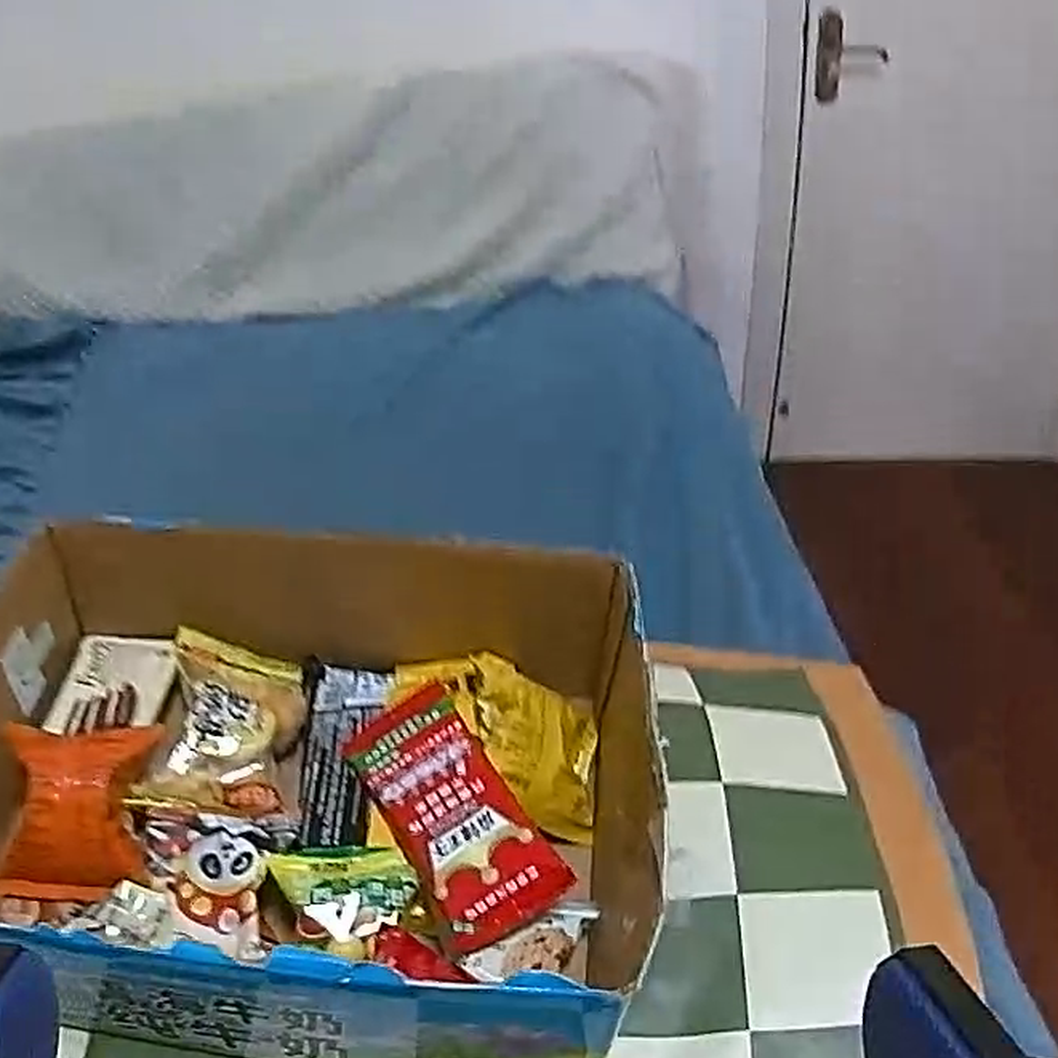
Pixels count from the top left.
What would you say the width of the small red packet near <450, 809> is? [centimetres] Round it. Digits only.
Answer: 6
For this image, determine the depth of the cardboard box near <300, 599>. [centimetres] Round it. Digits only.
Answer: 53
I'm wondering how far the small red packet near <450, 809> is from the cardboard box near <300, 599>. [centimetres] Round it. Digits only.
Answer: 15
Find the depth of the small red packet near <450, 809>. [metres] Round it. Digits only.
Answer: 0.44
